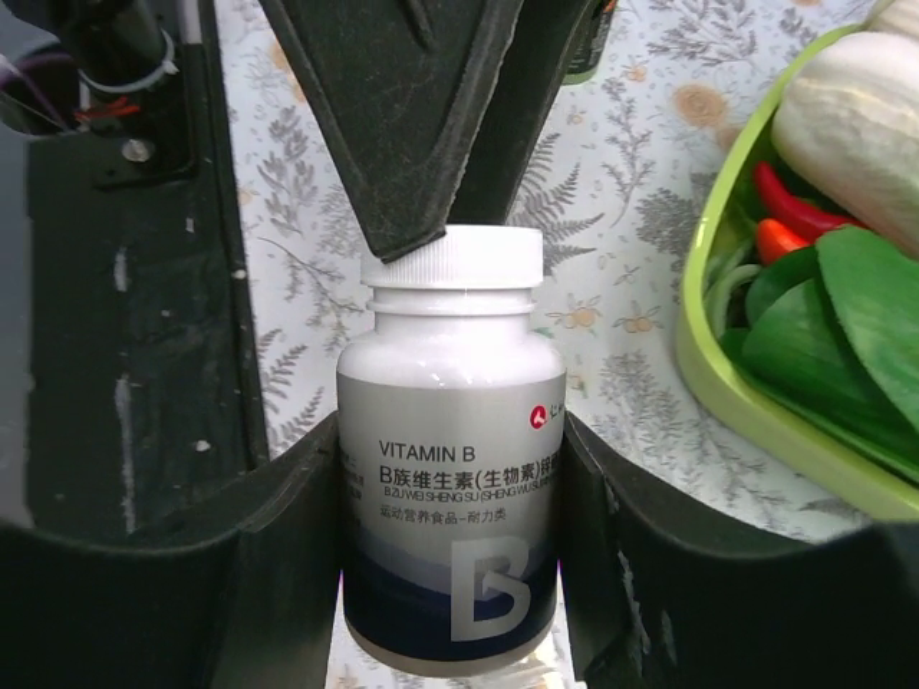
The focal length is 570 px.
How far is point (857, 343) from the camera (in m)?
0.208
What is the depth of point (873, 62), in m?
0.262
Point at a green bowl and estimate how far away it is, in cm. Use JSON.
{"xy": [744, 409], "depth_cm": 25.4}
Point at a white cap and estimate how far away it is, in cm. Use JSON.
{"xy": [480, 257], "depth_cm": 10.7}
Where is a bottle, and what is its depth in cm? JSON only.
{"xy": [451, 394], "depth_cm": 10.3}
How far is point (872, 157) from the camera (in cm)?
25.9
